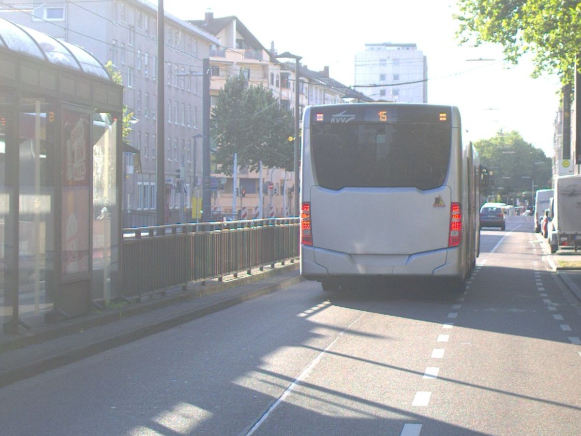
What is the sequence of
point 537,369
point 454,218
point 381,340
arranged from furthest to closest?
point 454,218
point 381,340
point 537,369

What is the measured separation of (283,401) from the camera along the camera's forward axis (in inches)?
503

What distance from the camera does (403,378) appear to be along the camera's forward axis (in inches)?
577

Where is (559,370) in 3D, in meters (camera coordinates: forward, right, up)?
(15.63, 2.53, -1.42)

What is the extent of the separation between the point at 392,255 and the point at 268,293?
86.1 inches

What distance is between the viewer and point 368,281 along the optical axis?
25890 millimetres

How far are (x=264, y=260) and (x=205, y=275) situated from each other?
17.8ft

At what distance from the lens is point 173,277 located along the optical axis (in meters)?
21.8

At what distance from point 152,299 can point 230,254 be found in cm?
536

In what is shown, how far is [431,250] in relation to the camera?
24953 mm

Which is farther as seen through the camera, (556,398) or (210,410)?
(556,398)

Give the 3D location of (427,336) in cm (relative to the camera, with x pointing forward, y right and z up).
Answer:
(1936, 160, -137)

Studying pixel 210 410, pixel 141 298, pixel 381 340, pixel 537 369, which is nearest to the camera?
pixel 210 410

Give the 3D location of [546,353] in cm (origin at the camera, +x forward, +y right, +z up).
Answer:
(1727, 266, -140)

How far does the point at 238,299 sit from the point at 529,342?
6.14m

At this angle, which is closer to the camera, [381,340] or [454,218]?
[381,340]

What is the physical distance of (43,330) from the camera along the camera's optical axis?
15798mm

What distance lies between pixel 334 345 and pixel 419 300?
8.63 m

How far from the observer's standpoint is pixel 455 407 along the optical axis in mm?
12598

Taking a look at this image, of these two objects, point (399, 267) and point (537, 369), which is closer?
point (537, 369)

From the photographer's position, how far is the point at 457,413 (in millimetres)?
12253

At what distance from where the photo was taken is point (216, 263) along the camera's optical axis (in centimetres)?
2476

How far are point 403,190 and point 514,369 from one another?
9563 millimetres
